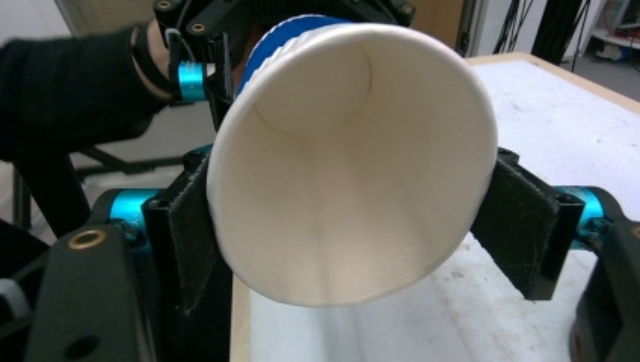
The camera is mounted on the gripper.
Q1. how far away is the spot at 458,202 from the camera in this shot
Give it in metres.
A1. 0.102 m

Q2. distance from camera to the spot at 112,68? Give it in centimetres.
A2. 27.0 cm

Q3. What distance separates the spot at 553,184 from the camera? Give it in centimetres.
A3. 33.1 cm

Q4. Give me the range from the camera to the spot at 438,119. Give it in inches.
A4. 4.0 in

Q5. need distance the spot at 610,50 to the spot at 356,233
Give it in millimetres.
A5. 3176 mm

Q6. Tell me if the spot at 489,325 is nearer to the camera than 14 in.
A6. Yep

